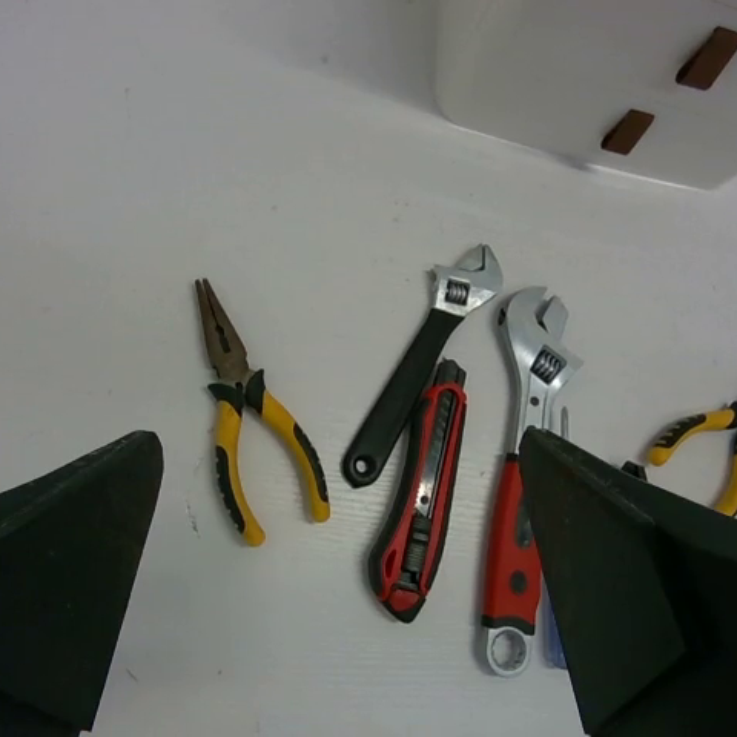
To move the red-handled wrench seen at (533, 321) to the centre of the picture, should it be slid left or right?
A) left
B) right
A

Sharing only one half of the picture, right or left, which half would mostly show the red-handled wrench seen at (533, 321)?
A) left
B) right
B

